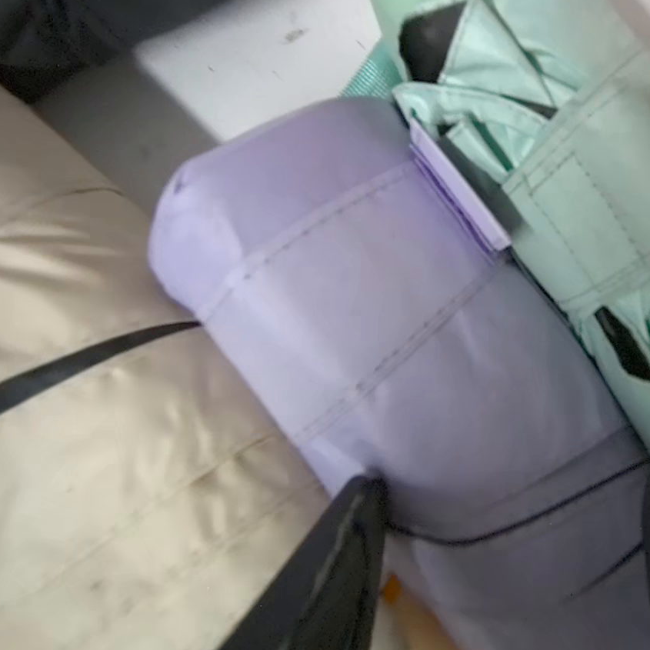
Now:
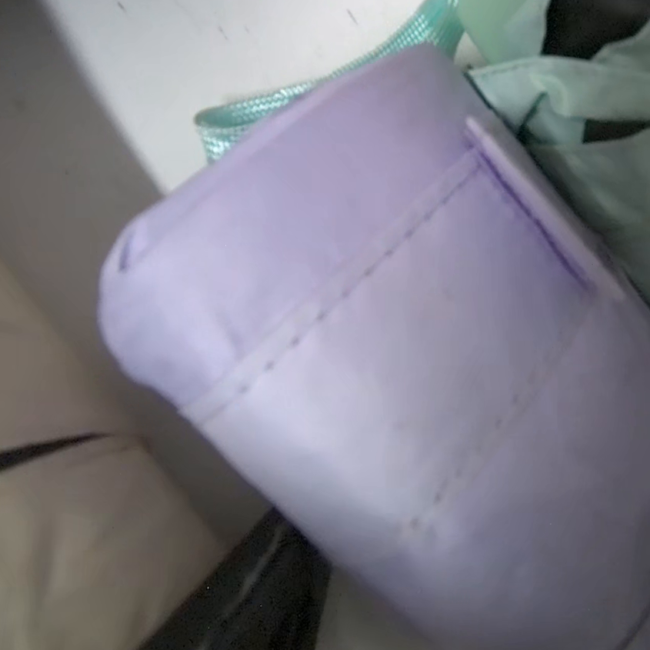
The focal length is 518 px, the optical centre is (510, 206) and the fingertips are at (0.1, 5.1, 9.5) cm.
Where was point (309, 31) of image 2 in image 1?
[331, 60]
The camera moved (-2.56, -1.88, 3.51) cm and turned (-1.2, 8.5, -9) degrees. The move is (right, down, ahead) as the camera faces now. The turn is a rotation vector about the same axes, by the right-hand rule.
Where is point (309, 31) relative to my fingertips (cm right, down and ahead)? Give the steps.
Match in image 1: (331, 60)
Lens distortion: small, but non-square pixels can throw off triangulation
Depth ≈ 11.2 cm
Right of the camera ≈ -4.4 cm
Down from the camera ≈ -3.5 cm
Offset = (right, down, depth) − fingertips = (-4.4, -3.5, 11.2) − (0.1, 5.1, 9.5) = (-4.5, -8.6, 1.7) cm
Between the fingers? no
